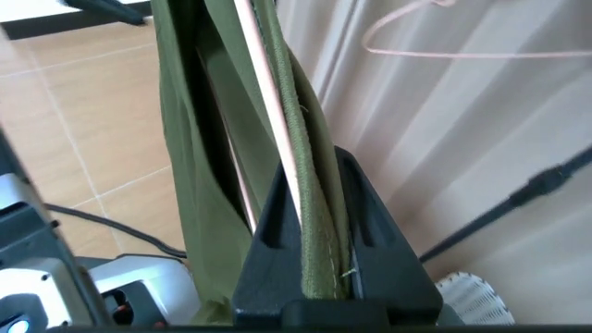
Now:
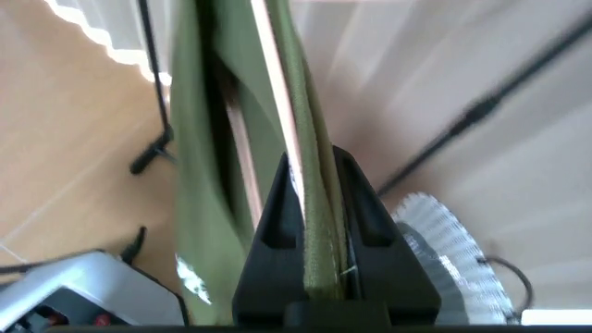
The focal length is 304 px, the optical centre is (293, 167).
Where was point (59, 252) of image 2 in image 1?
[131, 223]
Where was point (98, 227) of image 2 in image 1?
[166, 214]
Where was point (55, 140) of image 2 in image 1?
[163, 136]
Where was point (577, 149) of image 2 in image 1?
out of view
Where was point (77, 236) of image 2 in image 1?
[148, 215]
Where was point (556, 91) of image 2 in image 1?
out of view
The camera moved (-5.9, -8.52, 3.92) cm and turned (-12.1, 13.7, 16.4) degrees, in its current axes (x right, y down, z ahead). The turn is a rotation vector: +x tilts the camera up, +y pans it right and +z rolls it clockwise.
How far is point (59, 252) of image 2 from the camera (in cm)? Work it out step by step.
In image 1: (131, 223)
Lens distortion: small
With the camera's turn undone = (131, 223) rotated by (12.1, -13.7, -16.4) degrees = (49, 223)
Shift in y = 223 - 252 = -29 px
Pixels from centre = 223 - 167 = 56 px
Depth = (focal length · move down - pixels from centre · move ahead) / shift = (304 · (-8.52) - 56 · 3.92) / (-29) = (-2590.08 - 219.52) / (-29) = -2809.6 / (-29) = 96.9 cm
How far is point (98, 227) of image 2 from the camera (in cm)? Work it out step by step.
In image 1: (166, 214)
Lens distortion: small
With the camera's turn undone = (166, 214) rotated by (12.1, -13.7, -16.4) degrees = (87, 201)
Shift in y = 201 - 227 = -26 px
Pixels from centre = 201 - 167 = 34 px
Depth = (focal length · move down - pixels from centre · move ahead) / shift = (304 · (-8.52) - 34 · 3.92) / (-26) = (-2590.08 - 133.28) / (-26) = -2723.36 / (-26) = 104.7 cm
